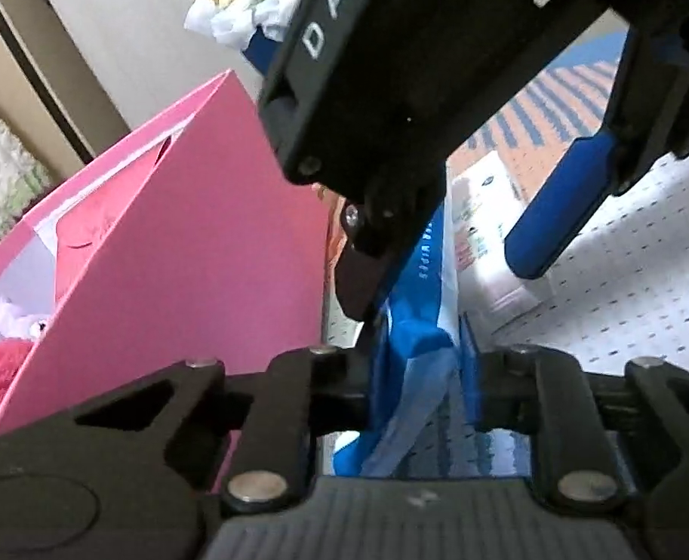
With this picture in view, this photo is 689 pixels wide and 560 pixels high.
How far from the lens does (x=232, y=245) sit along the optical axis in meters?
0.230

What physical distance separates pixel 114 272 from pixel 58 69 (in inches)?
45.07

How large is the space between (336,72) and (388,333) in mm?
79

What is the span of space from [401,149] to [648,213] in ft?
0.488

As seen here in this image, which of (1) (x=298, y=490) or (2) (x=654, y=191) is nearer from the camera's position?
(1) (x=298, y=490)

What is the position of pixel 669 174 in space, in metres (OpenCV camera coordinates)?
(0.138, -0.042, 0.209)

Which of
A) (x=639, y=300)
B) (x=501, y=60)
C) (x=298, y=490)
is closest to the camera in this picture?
(x=298, y=490)

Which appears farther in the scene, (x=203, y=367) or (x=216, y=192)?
(x=216, y=192)

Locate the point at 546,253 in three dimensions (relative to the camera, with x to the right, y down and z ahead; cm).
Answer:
(6.6, -0.8, 17.7)

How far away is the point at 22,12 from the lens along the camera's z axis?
0.980 m

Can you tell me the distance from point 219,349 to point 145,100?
89.3cm

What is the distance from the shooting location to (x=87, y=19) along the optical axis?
0.862 metres

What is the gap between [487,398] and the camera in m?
0.099

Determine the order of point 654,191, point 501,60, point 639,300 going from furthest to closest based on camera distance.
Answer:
point 654,191
point 639,300
point 501,60

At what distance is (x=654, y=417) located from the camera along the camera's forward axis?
75 millimetres

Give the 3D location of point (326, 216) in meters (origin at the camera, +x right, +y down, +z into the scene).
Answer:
(-0.012, -0.042, 0.375)

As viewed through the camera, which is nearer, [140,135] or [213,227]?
[213,227]

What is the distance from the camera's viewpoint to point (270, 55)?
2.225 ft

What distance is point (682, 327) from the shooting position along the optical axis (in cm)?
15.8

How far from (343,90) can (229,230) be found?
16.0 centimetres

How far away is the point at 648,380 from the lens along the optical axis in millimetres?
84

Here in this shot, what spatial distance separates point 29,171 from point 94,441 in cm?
112.8

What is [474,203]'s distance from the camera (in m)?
0.238
